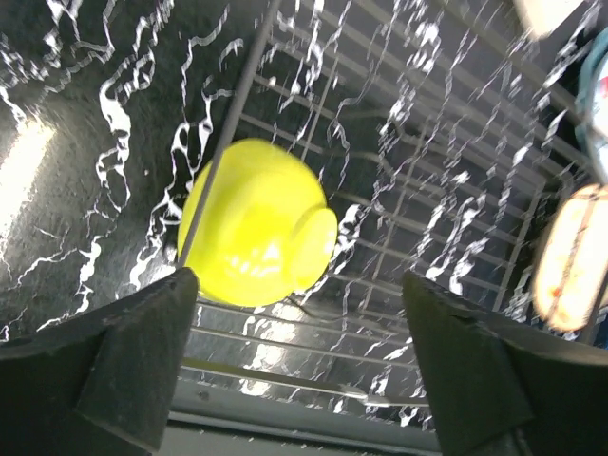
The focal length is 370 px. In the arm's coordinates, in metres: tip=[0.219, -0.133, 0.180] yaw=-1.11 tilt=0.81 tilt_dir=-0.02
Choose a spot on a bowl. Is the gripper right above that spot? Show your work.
Bowl: pixel (267, 232)
Spot straight below the gripper: (251, 248)
Error right in the picture ≈ 0.009 m
Error up in the picture ≈ 0.009 m
Picture right, in the arm's axes = (cos(yaw), sin(yaw)) = (cos(-1.11), sin(-1.11)) = (0.445, -0.896)
Picture up, in the arm's axes = (-sin(yaw), cos(yaw)) = (0.896, 0.445)
Move = error right × picture right + error up × picture up = 0.009 × (0.445, -0.896) + 0.009 × (0.896, 0.445) = (0.012, -0.004) m
Target = tip + move = (0.219, -0.133) + (0.012, -0.004) = (0.231, -0.137) m
Length of the move = √(0.012² + (-0.004)²) = 0.013 m
Lined up (within 0.02 m)? 0.013 < 0.02, so yes
